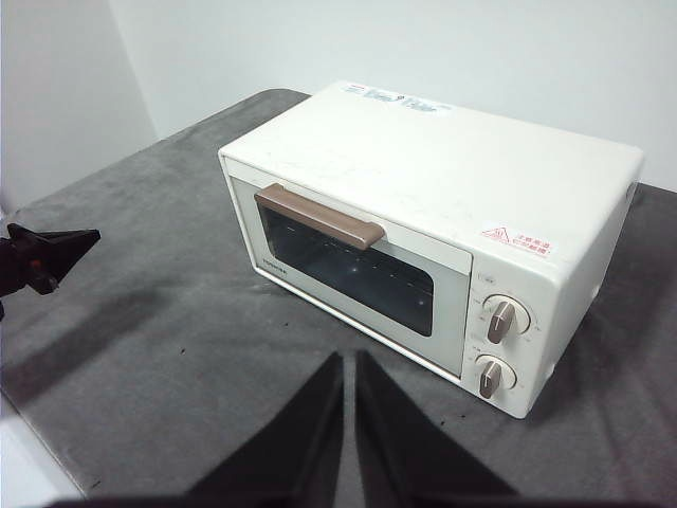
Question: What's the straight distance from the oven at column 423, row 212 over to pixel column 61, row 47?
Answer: 135.3cm.

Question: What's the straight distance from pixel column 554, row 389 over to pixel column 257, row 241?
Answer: 36.7cm.

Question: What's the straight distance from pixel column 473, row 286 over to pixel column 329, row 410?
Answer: 30.0cm.

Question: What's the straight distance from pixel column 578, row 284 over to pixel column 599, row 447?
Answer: 17.0cm.

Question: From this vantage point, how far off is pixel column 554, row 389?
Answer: 48.2cm.

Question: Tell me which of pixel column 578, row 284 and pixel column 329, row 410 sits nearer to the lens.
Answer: Pixel column 329, row 410.

